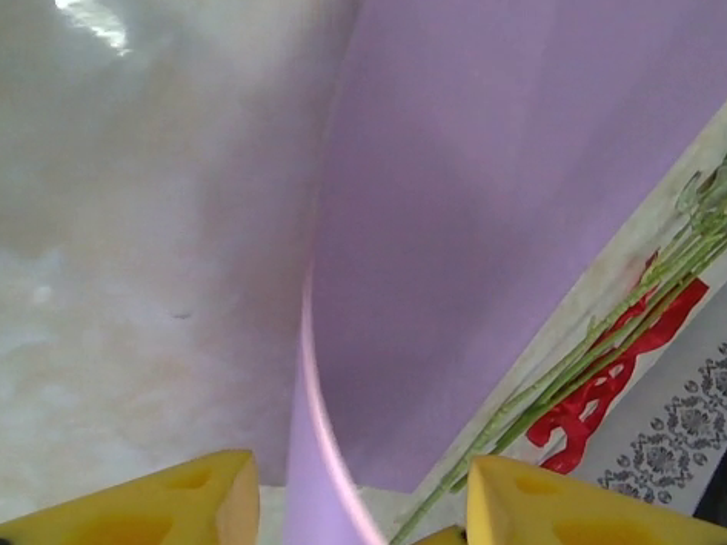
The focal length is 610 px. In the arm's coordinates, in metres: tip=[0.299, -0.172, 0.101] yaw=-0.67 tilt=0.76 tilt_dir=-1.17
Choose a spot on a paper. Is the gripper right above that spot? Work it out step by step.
Paper: pixel (338, 533)
Where the gripper would land: (126, 204)
Error right in the picture: about 0.004 m
Error up in the picture: about -0.062 m
Picture right, in the arm's axes = (cos(yaw), sin(yaw)) = (cos(-0.67), sin(-0.67)) = (0.784, -0.621)
Picture up, in the arm's axes = (-sin(yaw), cos(yaw)) = (0.621, 0.784)
Move = error right * picture right + error up * picture up = 0.004 * (0.784, -0.621) + (-0.062) * (0.621, 0.784) = (-0.035, -0.051) m
Goal = tip + move = (0.299, -0.172) + (-0.035, -0.051) = (0.264, -0.223) m
Length of the move = sqrt((-0.035)^2 + (-0.051)^2) = 0.062 m
Lined up (within 0.02 m)? 0.062 >= 0.02, so no
